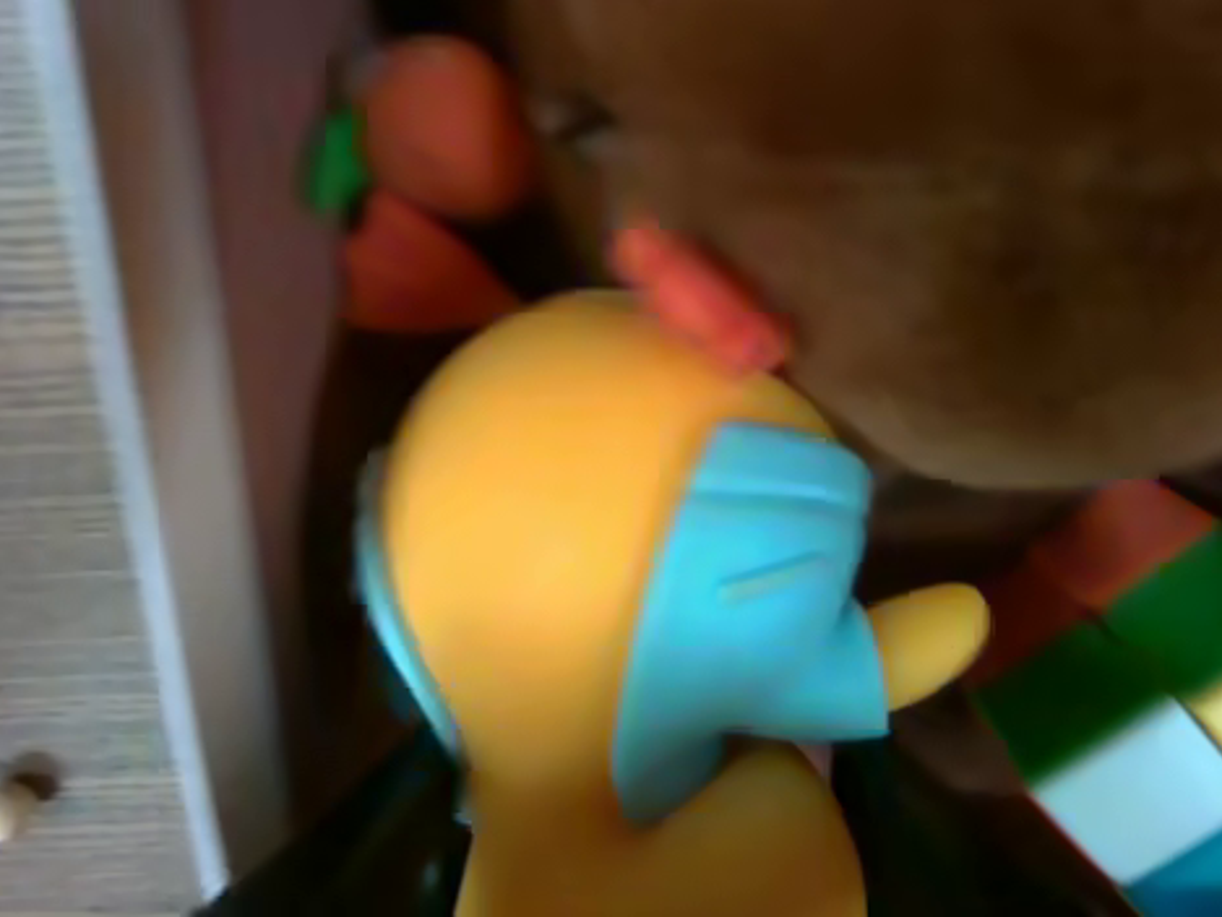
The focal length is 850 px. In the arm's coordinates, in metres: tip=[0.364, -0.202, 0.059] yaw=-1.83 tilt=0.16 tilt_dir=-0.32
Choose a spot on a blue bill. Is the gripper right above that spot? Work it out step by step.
Blue bill: at (743, 600)
Going straight down, the gripper lands at: (651, 748)
Error right in the image: about 0.009 m
Error up in the image: about 0.025 m
Image right, in the arm's axes = (cos(yaw), sin(yaw)) = (cos(-1.83), sin(-1.83)) = (-0.256, -0.967)
Image up, in the arm's axes = (-sin(yaw), cos(yaw)) = (0.967, -0.256)
Move = error right * image right + error up * image up = 0.009 * (-0.256, -0.967) + 0.025 * (0.967, -0.256) = (0.022, -0.015) m
New position = tip + move = (0.364, -0.202) + (0.022, -0.015) = (0.386, -0.217) m
Length of the move = sqrt(0.022^2 + (-0.015)^2) = 0.027 m
Lined up (within 0.02 m)? 0.027 >= 0.02, so no
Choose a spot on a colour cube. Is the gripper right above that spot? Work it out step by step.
Colour cube: at (1218, 696)
Going straight down, the gripper lands at: (651, 748)
Error right in the image: about 0.079 m
Error up in the image: about -0.006 m, after correcting for the viewing angle (in raw pixels, the point is above the landing spot)
Image right, in the arm's axes = (cos(yaw), sin(yaw)) = (cos(-1.83), sin(-1.83)) = (-0.256, -0.967)
Image up, in the arm's axes = (-sin(yaw), cos(yaw)) = (0.967, -0.256)
Move = error right * image right + error up * image up = 0.079 * (-0.256, -0.967) + (-0.006) * (0.967, -0.256) = (-0.026, -0.075) m
New position = tip + move = (0.364, -0.202) + (-0.026, -0.075) = (0.338, -0.277) m
Length of the move = sqrt((-0.026)^2 + (-0.075)^2) = 0.079 m
Lined up (within 0.02 m)? 0.079 >= 0.02, so no
